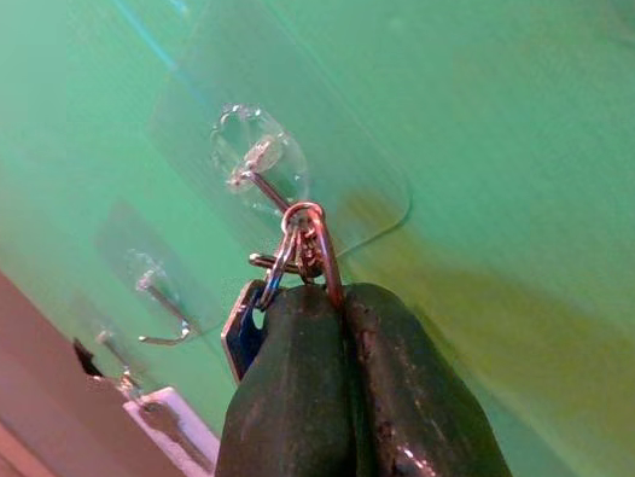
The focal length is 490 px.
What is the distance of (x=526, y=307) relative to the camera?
9.4 cm

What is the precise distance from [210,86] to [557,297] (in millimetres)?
83

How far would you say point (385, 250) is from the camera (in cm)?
10.6

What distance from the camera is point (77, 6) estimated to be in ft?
0.397

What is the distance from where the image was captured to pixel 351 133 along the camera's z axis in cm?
9.5

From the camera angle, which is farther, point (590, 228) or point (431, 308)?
point (431, 308)

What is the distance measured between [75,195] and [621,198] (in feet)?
0.573

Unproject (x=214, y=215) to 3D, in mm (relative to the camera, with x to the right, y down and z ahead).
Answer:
(-29, -6, 135)

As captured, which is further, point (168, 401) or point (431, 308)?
point (168, 401)

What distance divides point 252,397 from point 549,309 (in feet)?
0.192

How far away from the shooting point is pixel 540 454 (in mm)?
111

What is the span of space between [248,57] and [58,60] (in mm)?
73

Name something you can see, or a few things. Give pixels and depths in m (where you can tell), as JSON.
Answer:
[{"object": "key ring", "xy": [306, 239]}, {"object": "hook", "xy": [257, 179], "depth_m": 0.115}]

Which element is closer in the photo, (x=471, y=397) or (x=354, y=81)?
(x=471, y=397)

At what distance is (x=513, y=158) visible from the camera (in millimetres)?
79

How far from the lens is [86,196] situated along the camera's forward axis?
0.177 metres

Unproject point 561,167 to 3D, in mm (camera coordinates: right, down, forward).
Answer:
(37, -11, 75)

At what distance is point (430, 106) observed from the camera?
0.083m
